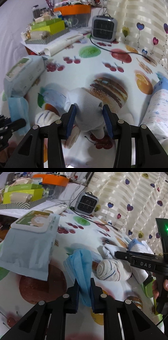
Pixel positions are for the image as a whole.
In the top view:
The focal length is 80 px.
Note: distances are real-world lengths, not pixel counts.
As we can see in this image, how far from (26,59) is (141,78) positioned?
350 mm

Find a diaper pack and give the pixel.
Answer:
(164,103)

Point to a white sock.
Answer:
(88, 109)

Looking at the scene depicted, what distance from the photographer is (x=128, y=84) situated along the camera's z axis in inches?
7.47

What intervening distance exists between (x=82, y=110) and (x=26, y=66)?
182 millimetres

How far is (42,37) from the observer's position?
352 mm

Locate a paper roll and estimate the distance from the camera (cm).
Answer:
(62, 45), 29.0 cm

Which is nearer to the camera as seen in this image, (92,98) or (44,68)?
(92,98)

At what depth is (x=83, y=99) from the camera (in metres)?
0.120

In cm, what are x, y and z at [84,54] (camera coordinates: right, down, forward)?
(0.1, -10.9, 27.7)

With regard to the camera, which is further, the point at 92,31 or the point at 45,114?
the point at 92,31

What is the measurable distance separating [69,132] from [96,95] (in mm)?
117

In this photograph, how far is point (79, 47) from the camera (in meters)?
0.309

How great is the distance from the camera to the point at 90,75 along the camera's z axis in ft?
0.693

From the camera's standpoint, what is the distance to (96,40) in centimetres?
35.3

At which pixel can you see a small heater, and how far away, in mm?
(104, 28), 293 mm

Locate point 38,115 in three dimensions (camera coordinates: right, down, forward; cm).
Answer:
(-7.7, 5.3, 11.1)

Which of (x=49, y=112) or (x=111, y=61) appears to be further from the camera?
(x=111, y=61)

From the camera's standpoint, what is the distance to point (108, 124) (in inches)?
3.17

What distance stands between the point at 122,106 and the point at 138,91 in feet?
0.240

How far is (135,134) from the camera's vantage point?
0.056 metres
